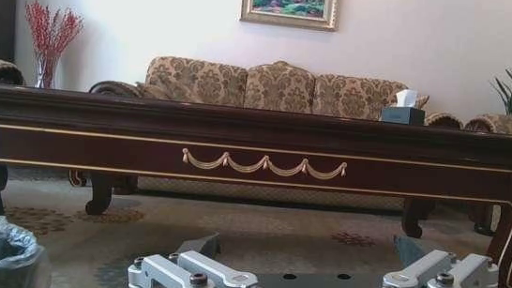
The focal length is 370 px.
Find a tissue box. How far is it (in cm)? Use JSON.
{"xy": [395, 114], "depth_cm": 138.2}
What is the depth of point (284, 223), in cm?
186.2
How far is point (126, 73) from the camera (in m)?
3.03
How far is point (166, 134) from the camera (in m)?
0.99
